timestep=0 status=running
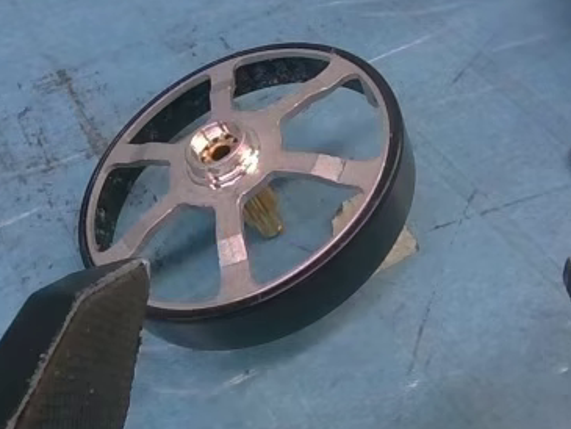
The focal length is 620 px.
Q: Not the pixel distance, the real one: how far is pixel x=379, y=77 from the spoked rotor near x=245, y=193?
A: 4.4 centimeters
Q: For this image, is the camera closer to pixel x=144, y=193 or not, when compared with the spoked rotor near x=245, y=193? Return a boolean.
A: false
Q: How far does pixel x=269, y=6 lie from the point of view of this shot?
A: 23.4 centimeters
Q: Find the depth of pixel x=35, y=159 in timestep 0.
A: 19.6 centimeters
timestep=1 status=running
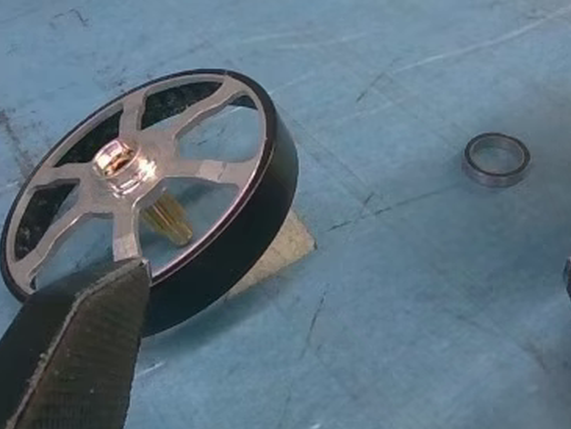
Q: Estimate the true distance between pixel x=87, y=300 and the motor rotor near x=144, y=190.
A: 7.9 centimeters
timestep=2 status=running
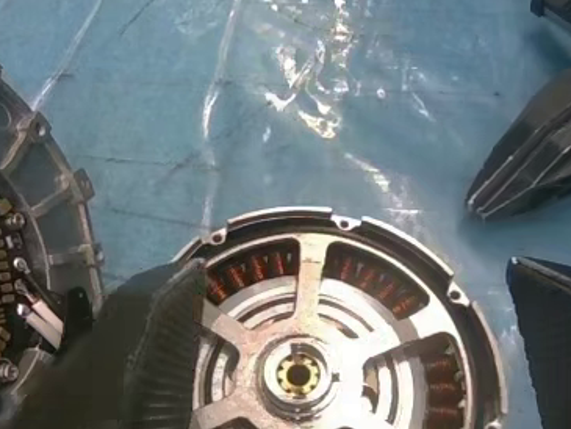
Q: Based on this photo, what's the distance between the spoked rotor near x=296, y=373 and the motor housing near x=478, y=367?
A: 4.1 centimeters
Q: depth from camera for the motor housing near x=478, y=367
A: 13.7 centimeters
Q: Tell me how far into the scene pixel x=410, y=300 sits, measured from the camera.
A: 14.8 centimeters
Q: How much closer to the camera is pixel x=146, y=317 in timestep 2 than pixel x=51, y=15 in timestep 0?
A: 16.6 centimeters
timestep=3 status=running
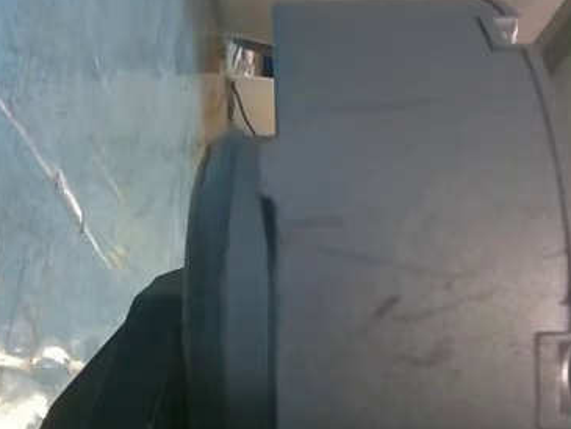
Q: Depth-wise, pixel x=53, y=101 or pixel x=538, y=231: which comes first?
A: pixel x=538, y=231
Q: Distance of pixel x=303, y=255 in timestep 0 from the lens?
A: 16.5 centimeters
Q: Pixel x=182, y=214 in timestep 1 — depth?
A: 18.2 centimeters
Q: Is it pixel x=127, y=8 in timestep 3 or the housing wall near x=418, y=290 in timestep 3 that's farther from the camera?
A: pixel x=127, y=8 in timestep 3
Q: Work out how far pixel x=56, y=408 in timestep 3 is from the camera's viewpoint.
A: 6.7 centimeters
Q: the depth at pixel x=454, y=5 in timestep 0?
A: 22.6 centimeters
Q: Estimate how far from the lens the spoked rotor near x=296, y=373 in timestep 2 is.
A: 13.9 centimeters
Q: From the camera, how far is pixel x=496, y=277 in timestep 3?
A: 6.3 centimeters
